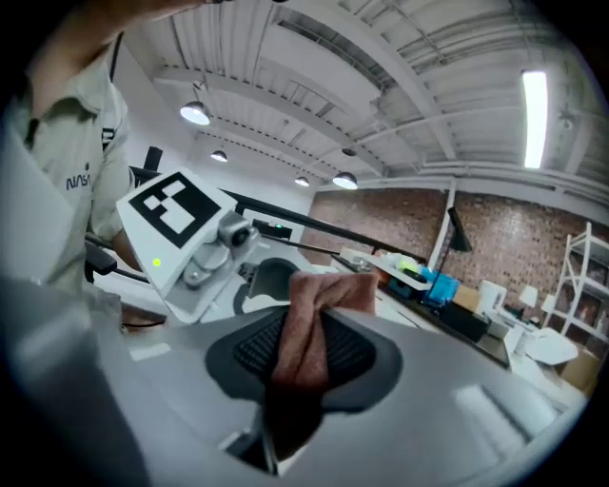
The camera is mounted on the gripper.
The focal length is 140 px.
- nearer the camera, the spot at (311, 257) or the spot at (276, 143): the spot at (276, 143)
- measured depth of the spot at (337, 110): 2.07 metres
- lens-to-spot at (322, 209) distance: 6.03 metres
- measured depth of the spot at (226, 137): 4.28 metres
